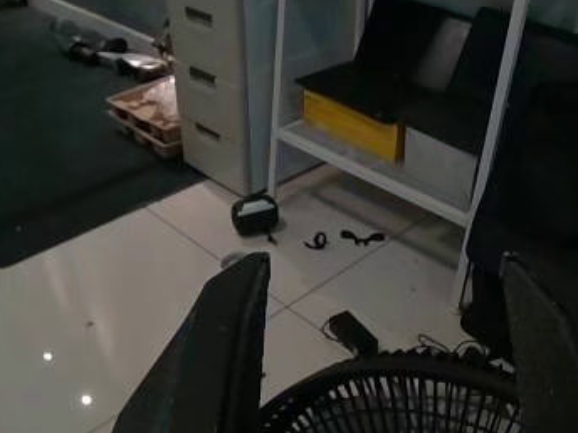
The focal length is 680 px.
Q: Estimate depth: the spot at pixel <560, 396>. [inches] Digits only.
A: 3.3
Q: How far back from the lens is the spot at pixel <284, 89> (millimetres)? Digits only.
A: 1467
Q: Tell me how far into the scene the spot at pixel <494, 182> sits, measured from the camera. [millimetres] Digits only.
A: 1141
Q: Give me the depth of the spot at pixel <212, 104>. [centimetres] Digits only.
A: 156.3
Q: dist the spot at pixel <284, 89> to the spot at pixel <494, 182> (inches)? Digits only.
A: 20.9
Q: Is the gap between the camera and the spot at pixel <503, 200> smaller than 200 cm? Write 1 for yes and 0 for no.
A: 1
